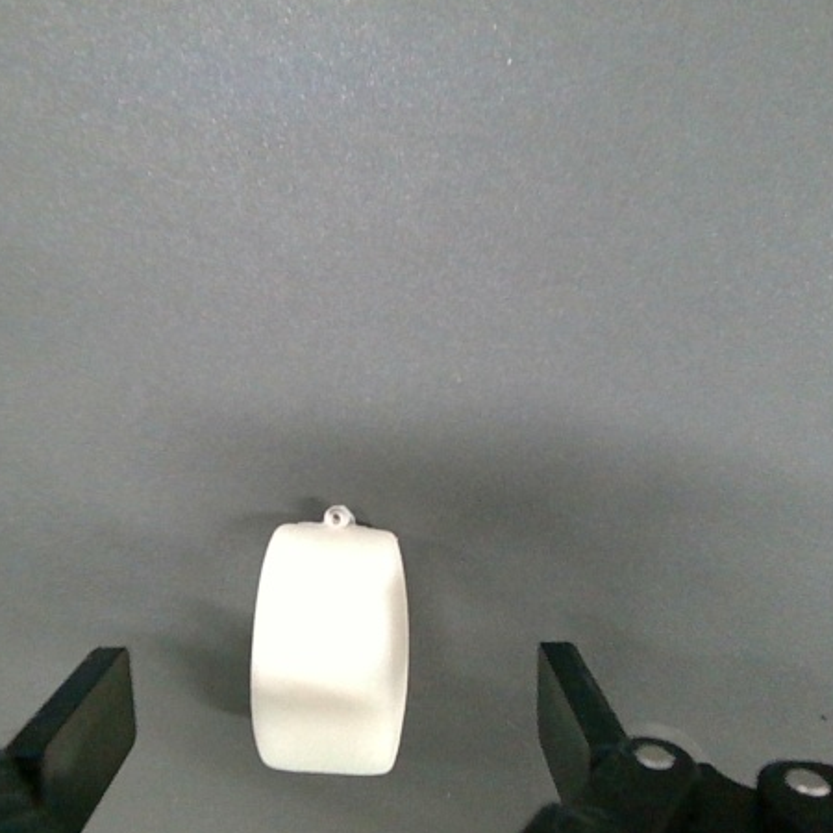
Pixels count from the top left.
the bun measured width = 3.8 centimeters
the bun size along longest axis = 6.5 centimeters
